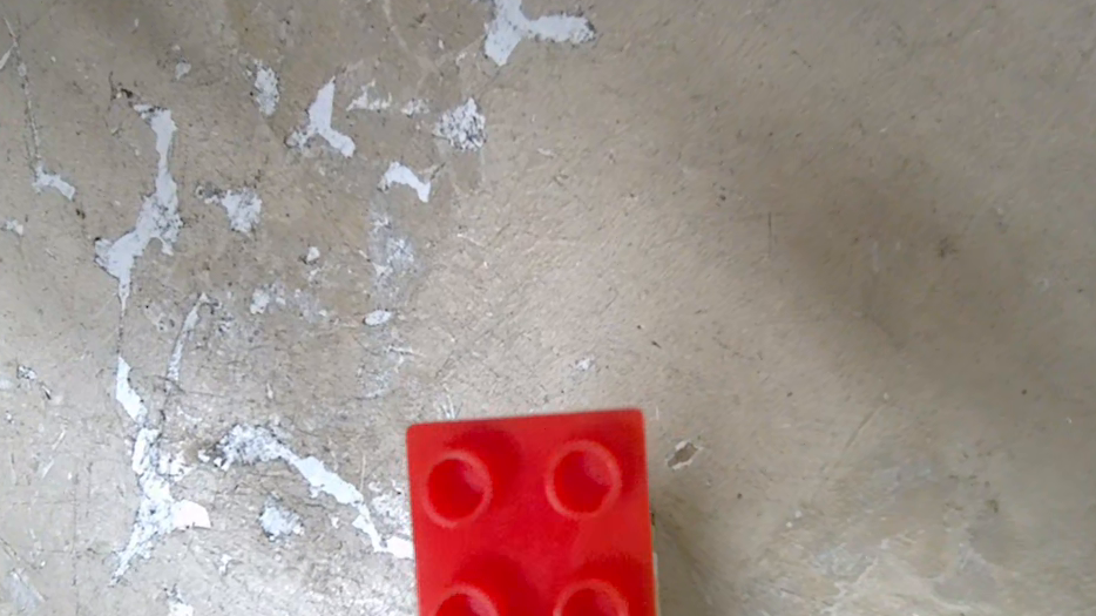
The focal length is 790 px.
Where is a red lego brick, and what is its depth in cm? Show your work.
Location: (530, 494)
Edge pixels: (417, 576), (652, 559)
Apparent size = √((652 − 417)² + (576 − 559)²) = 236 px
Actual size ≈ 3.1 cm
Depth = focal length × actual size / apparent size = 790 × 3.1 / 236 = 10.4 cm
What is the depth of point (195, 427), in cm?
25.8
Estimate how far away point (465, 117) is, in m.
0.23
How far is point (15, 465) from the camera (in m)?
0.27
